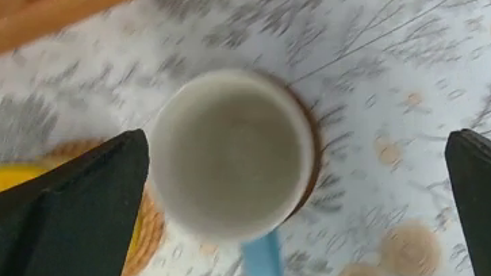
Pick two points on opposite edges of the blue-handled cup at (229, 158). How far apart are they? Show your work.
True size ≈ 8.4 cm
Opposite edges: (210, 241), (251, 71)
Size in pixels = √((251 - 210)² + (241 - 71)²) = 175 px
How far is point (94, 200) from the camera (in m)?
0.112
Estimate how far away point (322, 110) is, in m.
0.369
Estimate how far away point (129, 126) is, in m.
0.377
